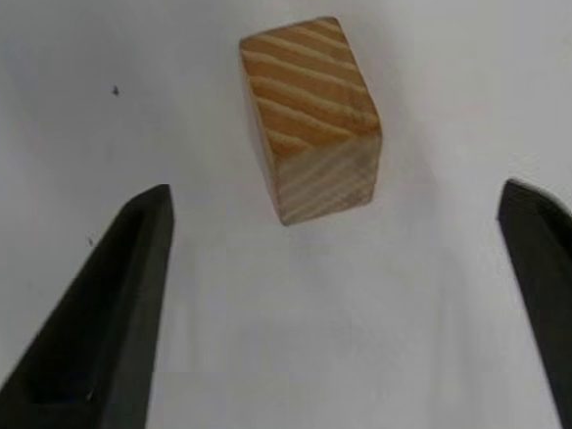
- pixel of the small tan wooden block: x=310, y=120
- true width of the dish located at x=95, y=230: Not in the image.
